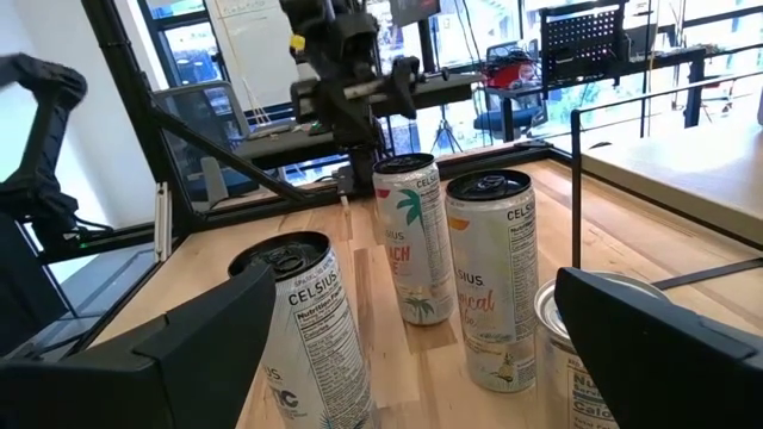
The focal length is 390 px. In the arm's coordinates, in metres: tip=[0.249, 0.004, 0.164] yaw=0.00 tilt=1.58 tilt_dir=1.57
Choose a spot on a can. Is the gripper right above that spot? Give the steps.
Can: pixel (491, 196)
Where the gripper would land: below the picture
Offset right in the picture ≈ 0.047 m
Offset up in the picture ≈ 0.126 m
Picture right, in the arm's axes = (cos(yaw), sin(yaw)) = (cos(0.00), sin(0.00)) = (1.000, 0.000)
Picture up, in the arm's axes = (-sin(yaw), cos(yaw)) = (0.000, 1.000)
Move = offset right × picture right + offset up × picture up = 0.047 × (1.000, 0.000) + 0.126 × (0.000, 1.000) = (0.047, 0.126) m
New position = tip + move = (0.249, 0.004) + (0.047, 0.126) = (0.296, 0.130) m
Length of the move = √(0.047² + 0.126²) = 0.134 m
Lined up (within 0.02 m)? 0.134 ≥ 0.02, so no
